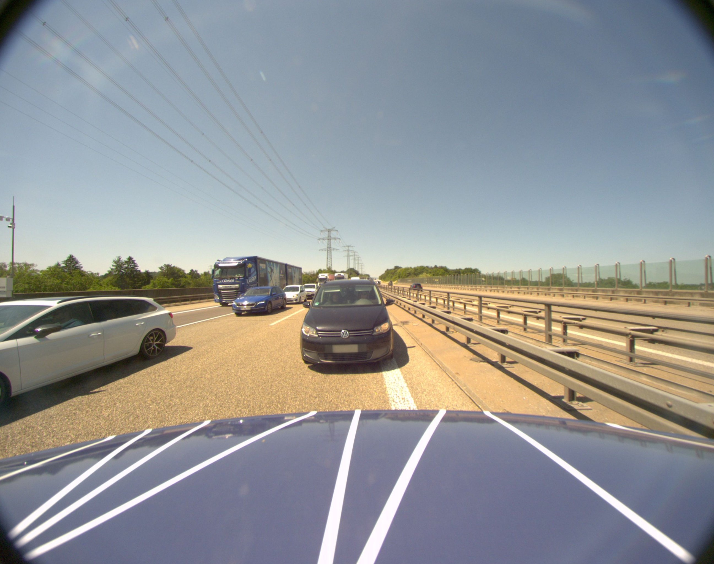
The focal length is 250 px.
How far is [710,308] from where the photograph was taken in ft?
55.0

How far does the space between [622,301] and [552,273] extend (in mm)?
9408

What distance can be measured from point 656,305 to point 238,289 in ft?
104

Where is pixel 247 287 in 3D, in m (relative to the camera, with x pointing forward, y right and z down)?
(18.60, -8.25, 0.21)

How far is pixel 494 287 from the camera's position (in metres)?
44.5

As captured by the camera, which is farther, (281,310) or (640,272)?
(640,272)

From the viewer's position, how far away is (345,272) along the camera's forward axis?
63250mm

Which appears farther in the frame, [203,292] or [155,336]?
[203,292]

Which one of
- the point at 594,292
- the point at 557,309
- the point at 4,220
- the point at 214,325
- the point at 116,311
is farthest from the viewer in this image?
the point at 594,292

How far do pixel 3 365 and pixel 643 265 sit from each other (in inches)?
1335

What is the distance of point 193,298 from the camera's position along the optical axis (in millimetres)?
23452

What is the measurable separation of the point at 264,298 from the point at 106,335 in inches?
343

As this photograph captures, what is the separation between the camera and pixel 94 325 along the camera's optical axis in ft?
14.2

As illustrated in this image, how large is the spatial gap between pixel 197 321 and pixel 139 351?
7.64 m

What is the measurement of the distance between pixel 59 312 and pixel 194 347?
10.5 ft

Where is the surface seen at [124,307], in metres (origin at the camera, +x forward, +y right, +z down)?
(5.15, -4.81, 0.47)

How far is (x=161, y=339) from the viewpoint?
5712 mm

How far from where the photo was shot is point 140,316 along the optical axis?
17.6ft

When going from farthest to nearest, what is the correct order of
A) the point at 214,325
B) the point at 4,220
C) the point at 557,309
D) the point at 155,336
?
1. the point at 557,309
2. the point at 4,220
3. the point at 214,325
4. the point at 155,336

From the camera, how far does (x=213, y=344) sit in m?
7.28

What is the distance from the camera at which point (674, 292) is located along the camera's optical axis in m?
19.0

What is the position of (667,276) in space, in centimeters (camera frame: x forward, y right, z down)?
(1959, 2412, -65)

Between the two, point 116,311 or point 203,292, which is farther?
point 203,292
